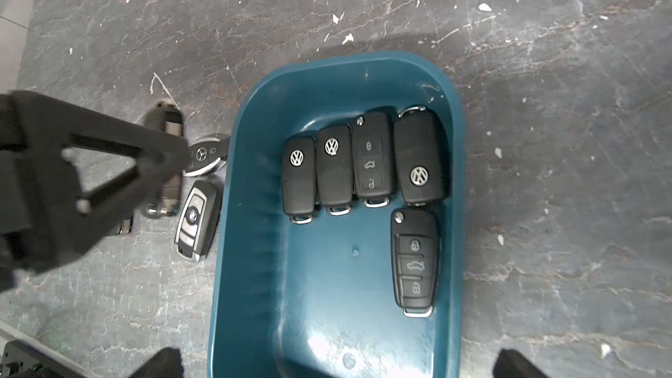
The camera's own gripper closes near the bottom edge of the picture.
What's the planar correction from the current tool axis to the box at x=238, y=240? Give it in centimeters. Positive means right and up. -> -8.1, -6.2
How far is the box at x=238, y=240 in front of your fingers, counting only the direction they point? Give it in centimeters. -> 13.8
